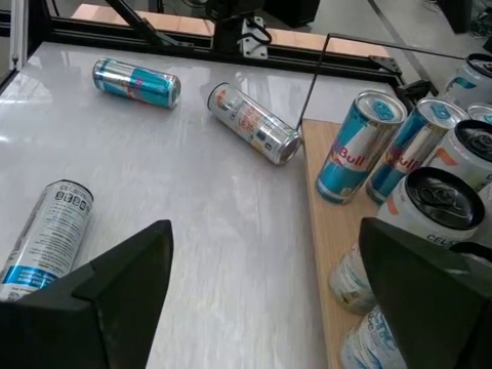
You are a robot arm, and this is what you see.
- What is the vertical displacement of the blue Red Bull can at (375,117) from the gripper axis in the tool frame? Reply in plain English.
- Nudge it 0.004 metres up.
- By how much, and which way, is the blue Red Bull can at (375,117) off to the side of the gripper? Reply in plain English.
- Estimate: 0.125 metres right.
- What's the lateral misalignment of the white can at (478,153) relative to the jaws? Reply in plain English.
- 0.187 metres right, more or less.
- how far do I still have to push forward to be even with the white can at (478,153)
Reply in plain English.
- Around 0.162 metres to go.
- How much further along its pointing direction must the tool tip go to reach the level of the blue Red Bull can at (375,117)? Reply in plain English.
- That'd be 0.223 metres.
